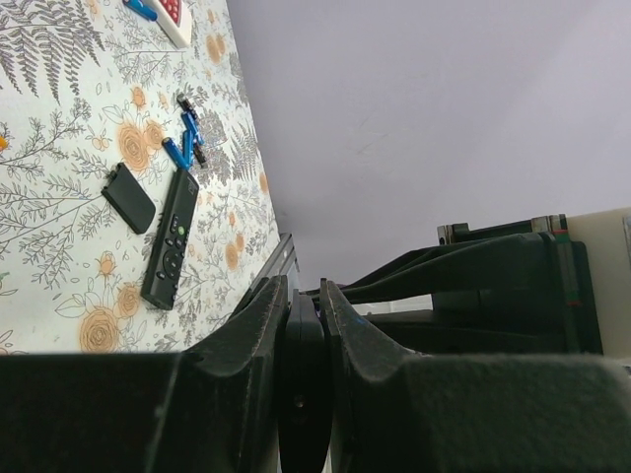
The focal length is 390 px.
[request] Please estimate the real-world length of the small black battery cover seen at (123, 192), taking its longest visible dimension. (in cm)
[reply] approx. 5.7 cm
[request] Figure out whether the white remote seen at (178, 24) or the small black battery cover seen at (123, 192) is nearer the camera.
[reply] the small black battery cover
